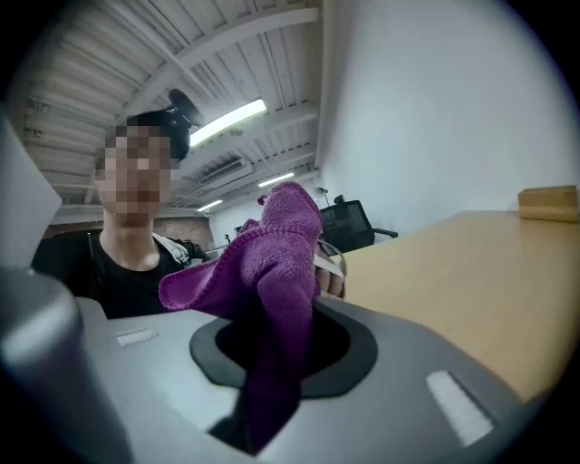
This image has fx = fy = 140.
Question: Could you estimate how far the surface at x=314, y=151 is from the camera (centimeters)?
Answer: About 338.0 centimeters.

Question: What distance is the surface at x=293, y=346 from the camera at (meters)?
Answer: The camera is 0.064 meters from the surface at x=293, y=346.

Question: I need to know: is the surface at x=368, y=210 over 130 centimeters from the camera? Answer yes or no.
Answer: Yes

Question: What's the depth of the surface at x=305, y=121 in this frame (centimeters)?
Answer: That's 237.2 centimeters.

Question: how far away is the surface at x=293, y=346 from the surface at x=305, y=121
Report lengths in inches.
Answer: Looks like 126.0 inches.

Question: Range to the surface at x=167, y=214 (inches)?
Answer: It's about 129.8 inches away.

